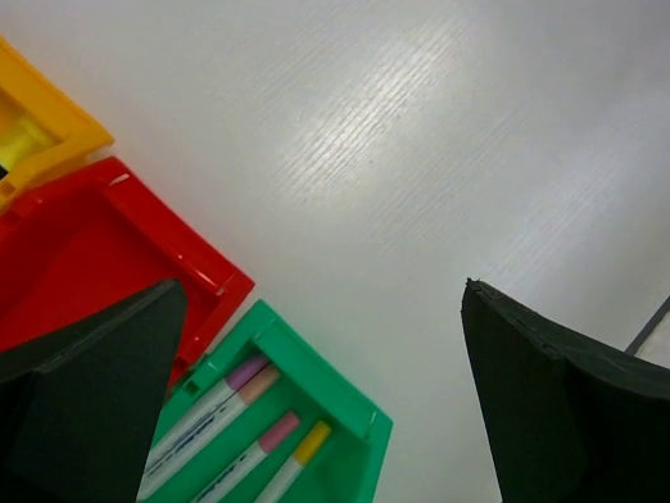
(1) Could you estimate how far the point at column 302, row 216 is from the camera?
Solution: approximately 35 centimetres
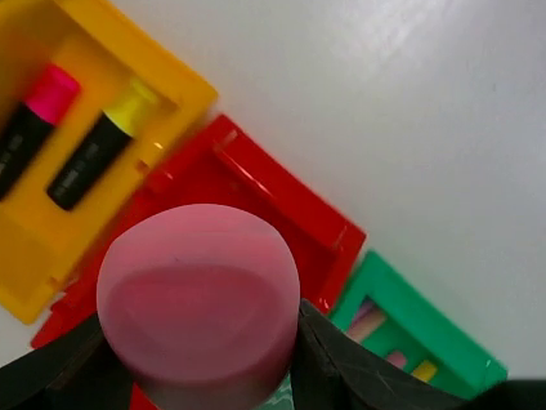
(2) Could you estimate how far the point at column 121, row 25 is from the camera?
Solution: approximately 31 centimetres
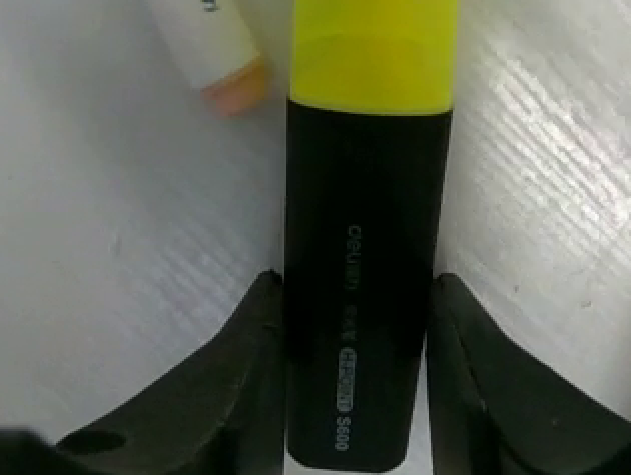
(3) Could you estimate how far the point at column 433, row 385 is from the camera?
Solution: approximately 12 centimetres
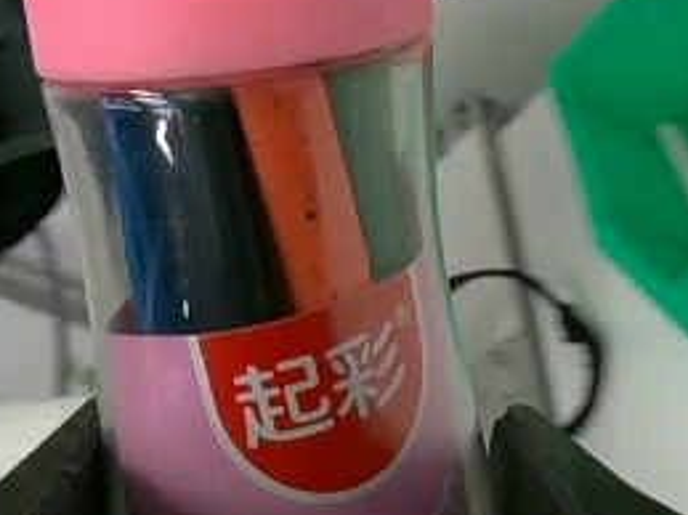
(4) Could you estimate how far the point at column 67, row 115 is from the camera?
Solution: approximately 11 centimetres
